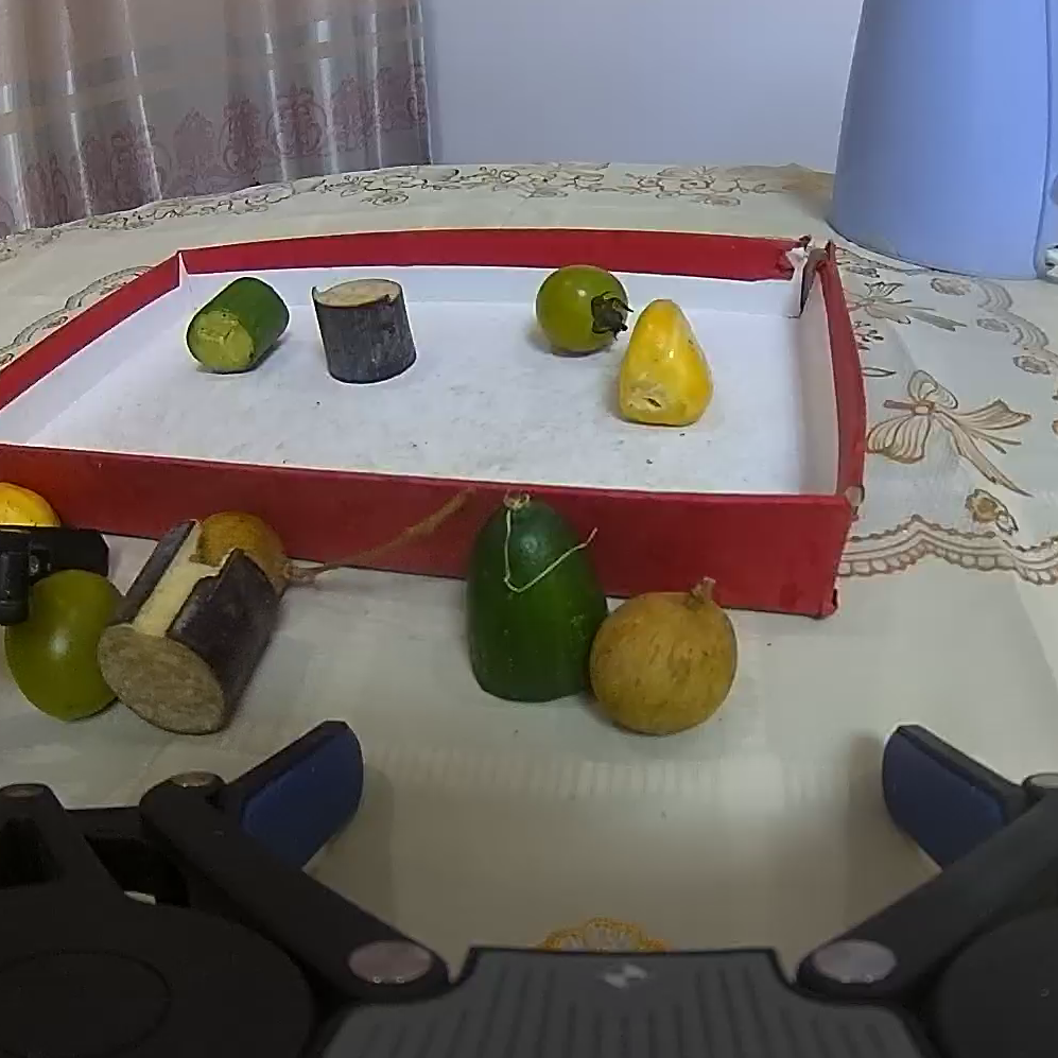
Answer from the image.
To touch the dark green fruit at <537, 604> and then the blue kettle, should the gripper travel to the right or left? right
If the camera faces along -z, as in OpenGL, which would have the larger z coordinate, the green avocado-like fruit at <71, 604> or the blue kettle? the green avocado-like fruit
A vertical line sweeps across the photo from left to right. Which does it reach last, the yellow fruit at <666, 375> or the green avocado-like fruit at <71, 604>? the yellow fruit
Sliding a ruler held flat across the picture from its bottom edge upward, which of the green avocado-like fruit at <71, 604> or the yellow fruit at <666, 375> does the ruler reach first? the green avocado-like fruit
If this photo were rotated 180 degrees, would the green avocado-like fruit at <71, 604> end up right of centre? yes
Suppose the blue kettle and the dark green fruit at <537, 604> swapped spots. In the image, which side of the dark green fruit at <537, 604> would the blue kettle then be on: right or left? left
